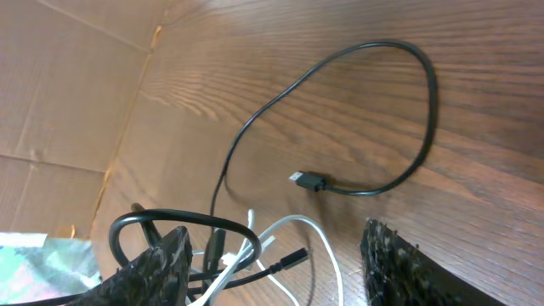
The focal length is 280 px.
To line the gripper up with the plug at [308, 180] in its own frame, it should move 1.4 in right and 2.4 in down.
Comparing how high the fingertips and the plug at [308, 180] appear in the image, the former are lower.
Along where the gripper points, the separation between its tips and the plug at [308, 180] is 6.1 in.
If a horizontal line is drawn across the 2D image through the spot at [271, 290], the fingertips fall above it.
